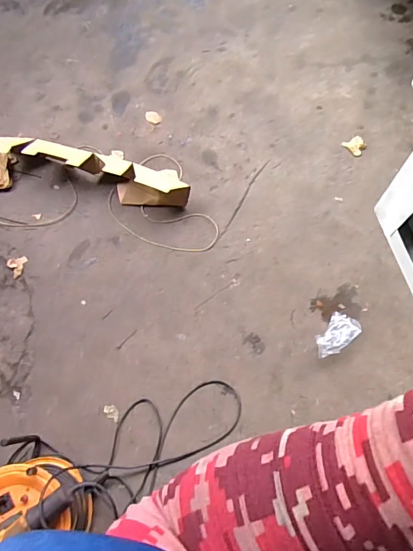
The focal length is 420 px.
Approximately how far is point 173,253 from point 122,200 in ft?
0.920

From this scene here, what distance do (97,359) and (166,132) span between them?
90.2 centimetres

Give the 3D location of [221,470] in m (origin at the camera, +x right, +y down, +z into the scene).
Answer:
(0.008, 0.106, 0.229)

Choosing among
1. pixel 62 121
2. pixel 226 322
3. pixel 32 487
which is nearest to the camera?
pixel 32 487

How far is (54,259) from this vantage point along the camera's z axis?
1.514m

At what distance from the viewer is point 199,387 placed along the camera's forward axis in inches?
52.14

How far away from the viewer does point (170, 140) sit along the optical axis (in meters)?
1.631

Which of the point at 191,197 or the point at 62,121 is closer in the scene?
the point at 191,197

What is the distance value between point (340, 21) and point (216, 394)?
1693 mm

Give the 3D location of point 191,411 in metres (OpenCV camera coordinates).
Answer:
(-0.045, 0.422, 1.300)

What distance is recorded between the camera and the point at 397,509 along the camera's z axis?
0.580 ft

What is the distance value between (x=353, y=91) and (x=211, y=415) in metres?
1.448

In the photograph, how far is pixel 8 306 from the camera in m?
1.470

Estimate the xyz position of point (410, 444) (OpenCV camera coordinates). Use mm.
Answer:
(88, 73, 176)

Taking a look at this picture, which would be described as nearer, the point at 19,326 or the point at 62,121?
the point at 19,326

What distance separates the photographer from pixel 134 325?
1.404m

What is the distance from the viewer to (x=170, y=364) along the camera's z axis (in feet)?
4.438

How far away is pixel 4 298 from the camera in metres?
1.477

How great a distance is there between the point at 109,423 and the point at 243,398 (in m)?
0.425

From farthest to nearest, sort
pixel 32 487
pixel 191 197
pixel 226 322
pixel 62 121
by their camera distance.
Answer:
pixel 62 121 → pixel 191 197 → pixel 226 322 → pixel 32 487

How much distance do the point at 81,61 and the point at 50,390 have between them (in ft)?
4.370

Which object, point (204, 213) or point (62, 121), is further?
point (62, 121)

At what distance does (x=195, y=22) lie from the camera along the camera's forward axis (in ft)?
6.047
